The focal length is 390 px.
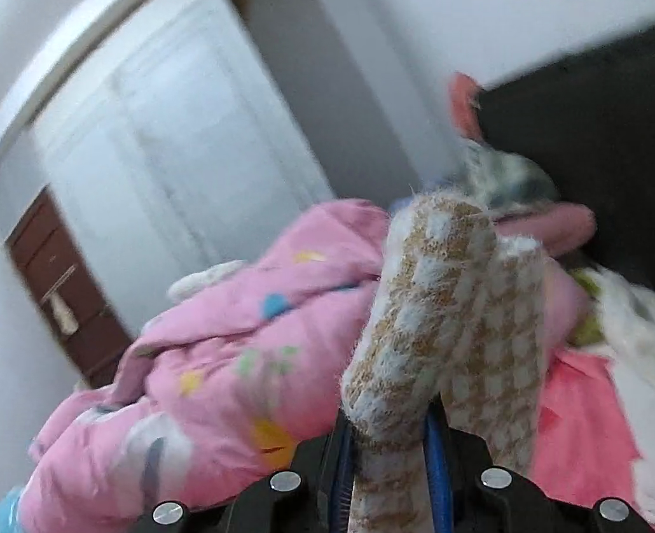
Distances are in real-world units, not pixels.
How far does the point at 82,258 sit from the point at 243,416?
7.846 ft

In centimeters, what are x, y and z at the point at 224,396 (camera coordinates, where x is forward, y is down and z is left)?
(56.6, 19.2, 16.2)

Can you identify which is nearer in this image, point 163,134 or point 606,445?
point 606,445

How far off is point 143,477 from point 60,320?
253.8 cm

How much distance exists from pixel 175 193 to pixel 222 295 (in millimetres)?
1647

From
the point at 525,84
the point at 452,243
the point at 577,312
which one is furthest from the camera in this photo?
the point at 525,84

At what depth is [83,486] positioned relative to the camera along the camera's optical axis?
55.9 centimetres

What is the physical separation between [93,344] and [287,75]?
2.301m

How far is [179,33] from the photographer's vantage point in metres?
1.816

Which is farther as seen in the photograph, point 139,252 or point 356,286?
point 139,252

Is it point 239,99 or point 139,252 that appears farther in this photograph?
point 139,252

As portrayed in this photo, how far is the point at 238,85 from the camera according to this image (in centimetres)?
190.2

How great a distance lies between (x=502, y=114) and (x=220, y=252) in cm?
171.1

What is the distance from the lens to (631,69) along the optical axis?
33.7 cm

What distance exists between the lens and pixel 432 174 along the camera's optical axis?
8.053 feet

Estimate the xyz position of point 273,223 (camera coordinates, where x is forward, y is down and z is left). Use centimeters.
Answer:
(210.9, -23.4, 29.2)

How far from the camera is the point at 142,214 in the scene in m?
2.194

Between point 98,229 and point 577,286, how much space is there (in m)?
2.584

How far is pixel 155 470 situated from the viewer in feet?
1.895

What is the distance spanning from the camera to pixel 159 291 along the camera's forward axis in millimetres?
2330

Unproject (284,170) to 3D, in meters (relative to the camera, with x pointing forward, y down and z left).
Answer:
(2.019, -0.499, 0.232)

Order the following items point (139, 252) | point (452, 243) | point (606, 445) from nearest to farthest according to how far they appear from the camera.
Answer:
1. point (452, 243)
2. point (606, 445)
3. point (139, 252)

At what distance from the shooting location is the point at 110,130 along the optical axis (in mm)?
2039
